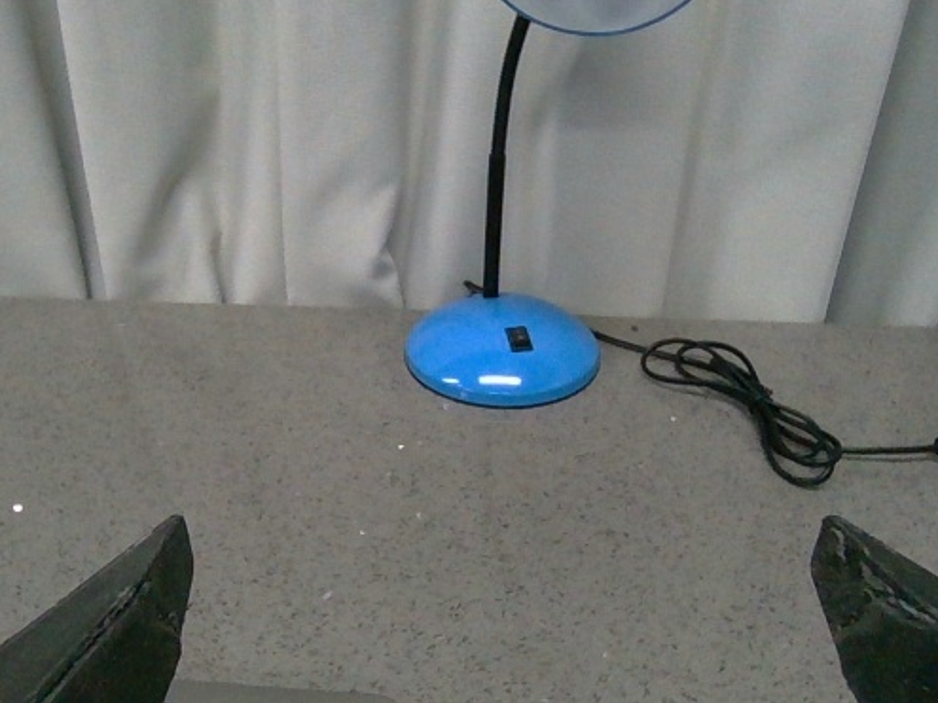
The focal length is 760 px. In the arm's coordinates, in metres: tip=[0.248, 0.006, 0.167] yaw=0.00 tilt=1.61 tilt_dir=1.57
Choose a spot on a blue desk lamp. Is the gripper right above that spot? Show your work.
Blue desk lamp: pixel (501, 355)
Going straight down, the gripper lands: below the image
Gap right in the image ≈ 0.040 m
Gap up in the image ≈ 0.397 m
Image right, in the arm's axes = (cos(yaw), sin(yaw)) = (cos(0.00), sin(0.00)) = (1.000, 0.000)
Image up, in the arm's axes = (-sin(yaw), cos(yaw)) = (0.000, 1.000)
Move = gap right × image right + gap up × image up = 0.040 × (1.000, 0.000) + 0.397 × (0.000, 1.000) = (0.040, 0.397) m
Goal = tip + move = (0.248, 0.006) + (0.040, 0.397) = (0.288, 0.403) m
Length of the move = √(0.040² + 0.397²) = 0.399 m
Lined up (within 0.02 m)? 0.399 ≥ 0.02, so no
